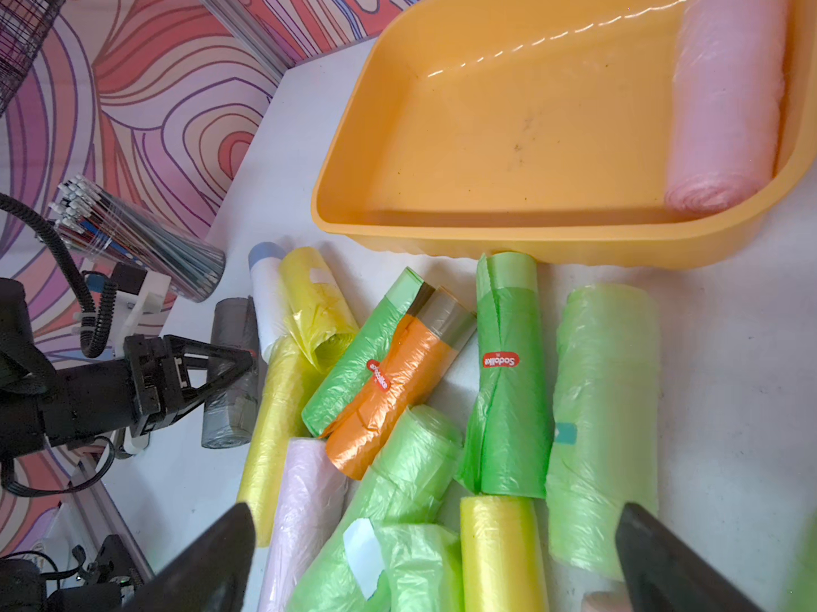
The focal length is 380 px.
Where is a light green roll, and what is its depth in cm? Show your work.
Pixel: (601, 474)
Edge pixels: (555, 431), (656, 432)
Span in the image = sqrt((656 - 555)**2 + (432 - 431)**2) = 101 px
Real span ~ 5.1 cm
Depth = focal length * real span / span in the image = 380 * 5.1 / 101 = 19.2 cm
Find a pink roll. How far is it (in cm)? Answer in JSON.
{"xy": [733, 34], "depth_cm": 22.5}
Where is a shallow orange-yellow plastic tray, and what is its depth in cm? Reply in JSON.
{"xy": [499, 145], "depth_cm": 35.7}
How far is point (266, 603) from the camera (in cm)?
26.5
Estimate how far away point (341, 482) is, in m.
0.301
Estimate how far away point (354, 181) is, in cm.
40.2
